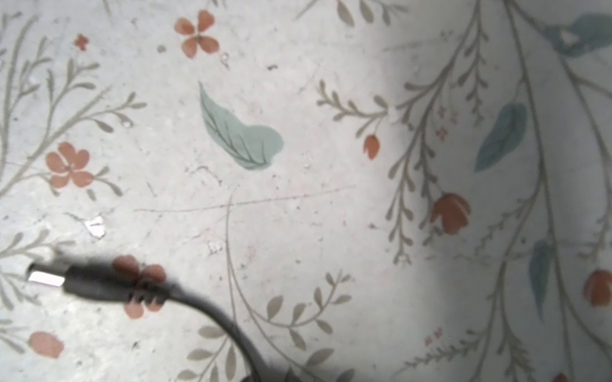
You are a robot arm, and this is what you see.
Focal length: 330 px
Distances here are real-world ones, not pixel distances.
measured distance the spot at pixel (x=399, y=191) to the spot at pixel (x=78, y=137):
9.2 centimetres.
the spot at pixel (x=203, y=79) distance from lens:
9.3 centimetres.
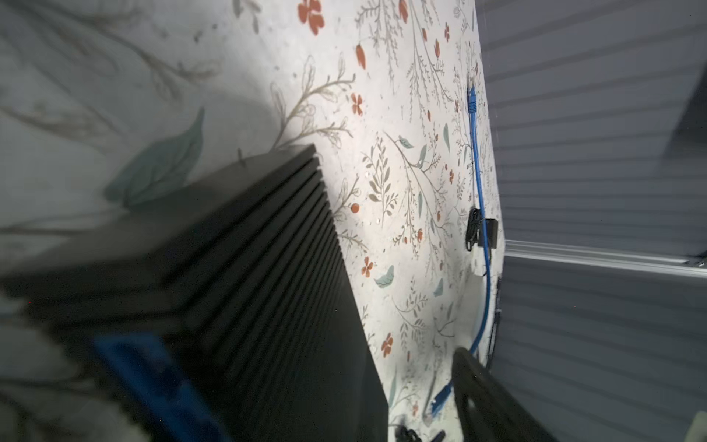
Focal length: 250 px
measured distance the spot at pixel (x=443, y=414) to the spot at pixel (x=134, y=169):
40.0 centimetres.
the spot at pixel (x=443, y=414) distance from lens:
32.5 centimetres.
